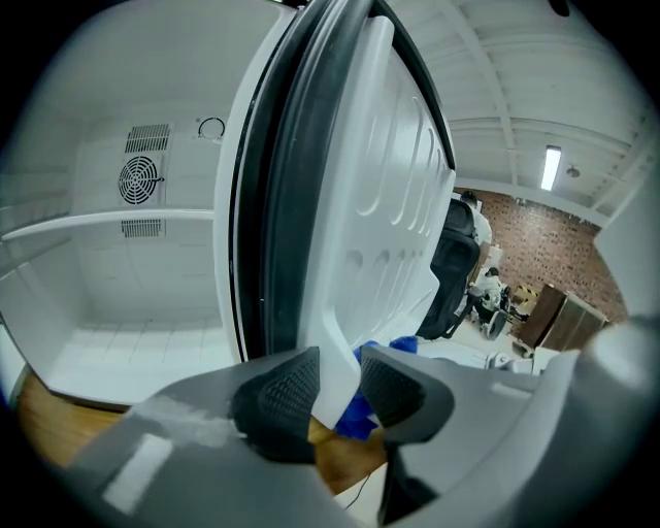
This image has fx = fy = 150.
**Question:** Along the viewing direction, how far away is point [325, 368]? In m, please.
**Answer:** It's 0.108m away.

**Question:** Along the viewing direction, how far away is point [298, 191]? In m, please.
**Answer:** It's 0.078m away.

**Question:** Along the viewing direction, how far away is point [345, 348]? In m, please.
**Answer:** It's 0.091m away.

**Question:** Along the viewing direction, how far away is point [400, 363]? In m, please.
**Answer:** It's 0.075m away.

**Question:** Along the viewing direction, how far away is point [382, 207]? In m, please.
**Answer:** It's 0.145m away.

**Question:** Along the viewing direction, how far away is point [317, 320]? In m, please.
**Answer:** It's 0.093m away.

